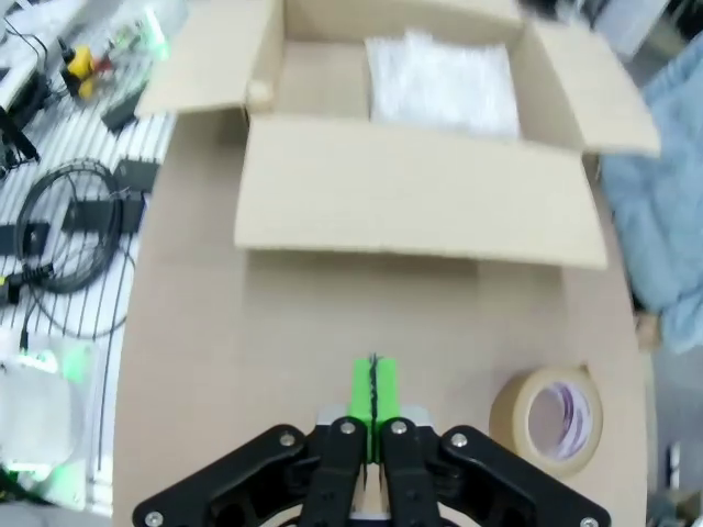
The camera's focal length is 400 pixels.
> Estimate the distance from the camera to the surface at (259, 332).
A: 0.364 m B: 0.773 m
A: 0.364 m
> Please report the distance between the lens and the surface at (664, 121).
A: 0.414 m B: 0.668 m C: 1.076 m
A: 0.414 m
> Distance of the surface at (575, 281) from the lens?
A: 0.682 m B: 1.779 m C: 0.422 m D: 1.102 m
C: 0.422 m
